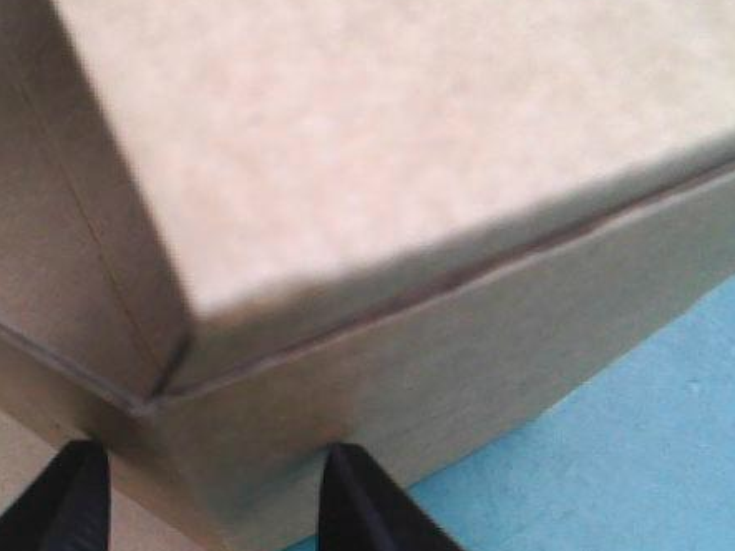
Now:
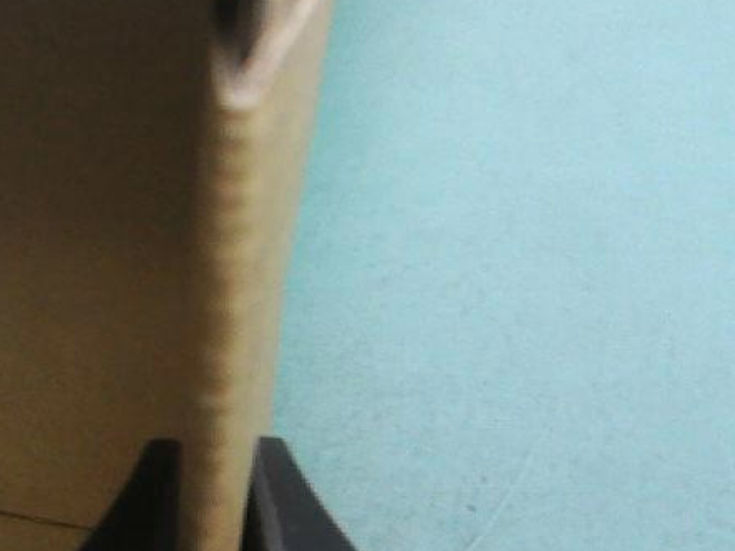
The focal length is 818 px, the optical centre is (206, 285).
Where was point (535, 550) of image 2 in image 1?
out of view
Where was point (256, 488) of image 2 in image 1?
on the gripper
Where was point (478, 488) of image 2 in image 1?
out of view
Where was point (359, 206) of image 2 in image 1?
out of view
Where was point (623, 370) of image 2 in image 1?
out of view
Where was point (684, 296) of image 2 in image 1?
out of view
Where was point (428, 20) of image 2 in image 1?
out of view
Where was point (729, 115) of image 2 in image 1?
out of view
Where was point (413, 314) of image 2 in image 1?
out of view
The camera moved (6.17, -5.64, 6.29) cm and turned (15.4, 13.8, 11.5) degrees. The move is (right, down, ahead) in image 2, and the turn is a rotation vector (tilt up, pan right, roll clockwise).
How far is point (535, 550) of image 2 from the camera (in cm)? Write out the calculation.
Same point in image 1: out of view, so can't triangulate
Estimated depth ≈ 22.3 cm
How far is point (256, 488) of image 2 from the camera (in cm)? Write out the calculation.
Same point in image 1: it moves with the camera, so can't triangulate
Estimated depth ≈ 10.2 cm
